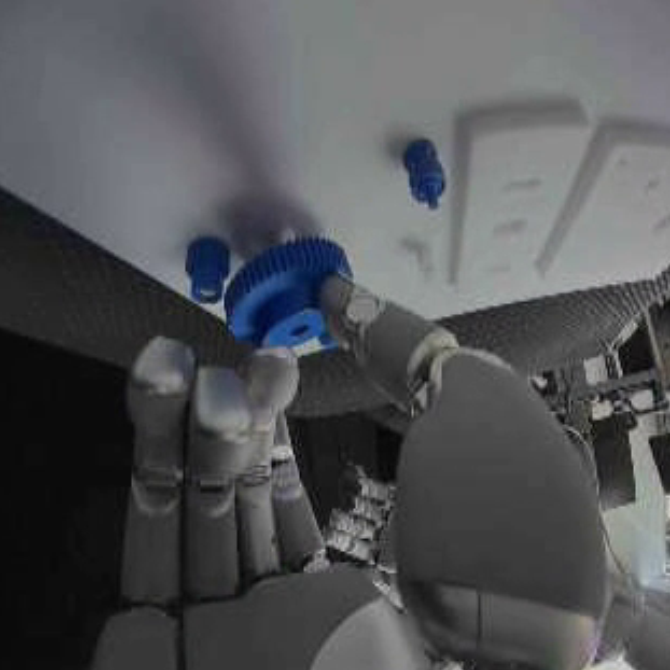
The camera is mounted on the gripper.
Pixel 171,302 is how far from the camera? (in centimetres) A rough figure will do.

18

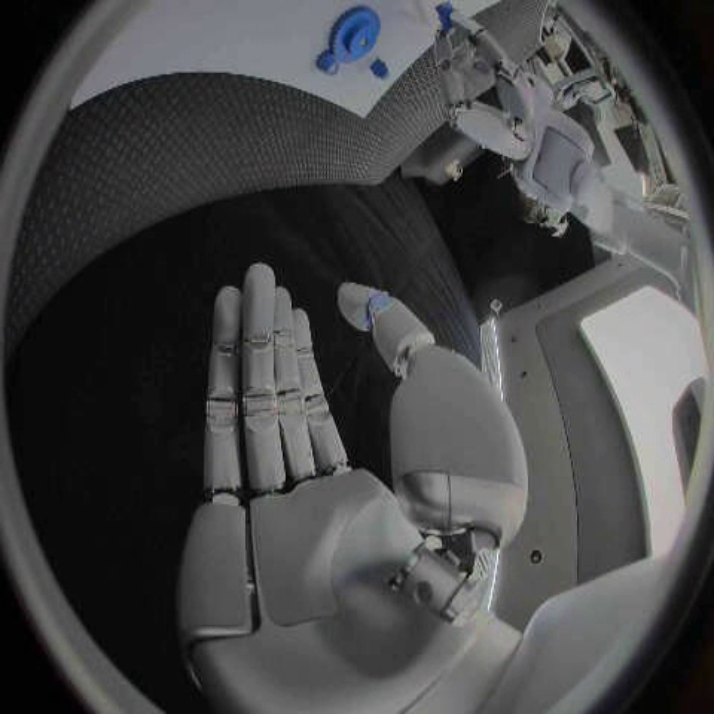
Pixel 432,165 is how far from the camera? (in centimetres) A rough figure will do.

109

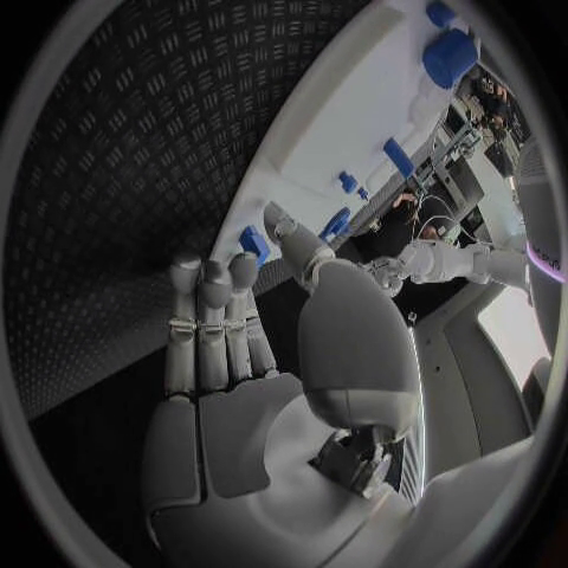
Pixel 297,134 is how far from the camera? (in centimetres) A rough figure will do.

7

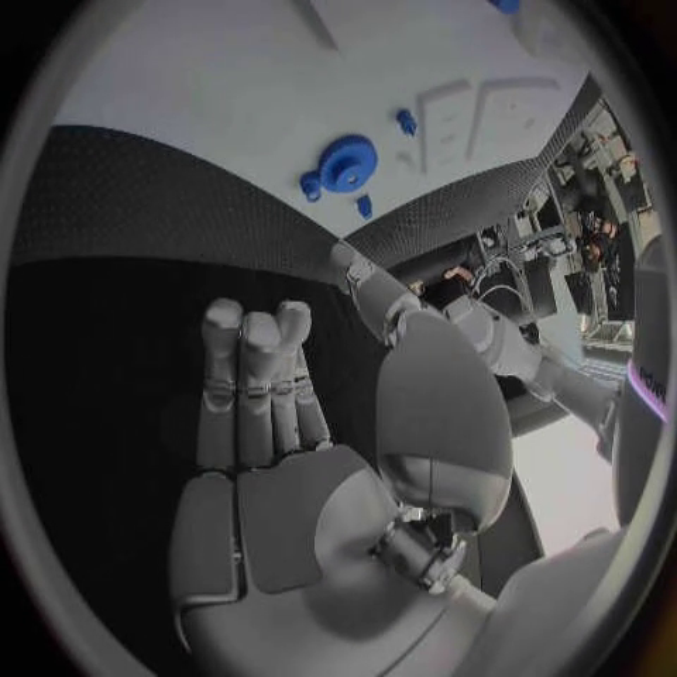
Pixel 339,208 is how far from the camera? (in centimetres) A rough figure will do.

24

